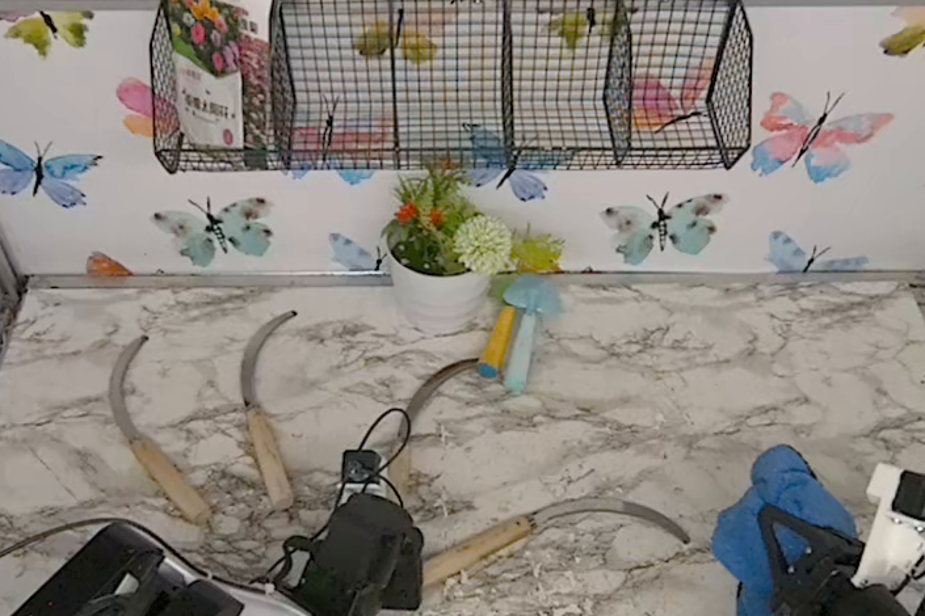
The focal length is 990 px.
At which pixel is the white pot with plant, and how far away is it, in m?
(449, 256), 1.071 m
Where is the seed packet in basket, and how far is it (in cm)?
(215, 24), 89.5 cm
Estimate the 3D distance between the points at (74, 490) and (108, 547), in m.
0.53
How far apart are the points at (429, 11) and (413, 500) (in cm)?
49.0
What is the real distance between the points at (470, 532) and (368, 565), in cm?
24.1
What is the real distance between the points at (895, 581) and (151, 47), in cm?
76.8
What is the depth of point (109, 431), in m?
1.09
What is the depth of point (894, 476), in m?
0.71
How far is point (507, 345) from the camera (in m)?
1.14
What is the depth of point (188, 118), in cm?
96.4
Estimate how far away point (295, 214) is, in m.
1.16
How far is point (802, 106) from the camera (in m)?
1.10
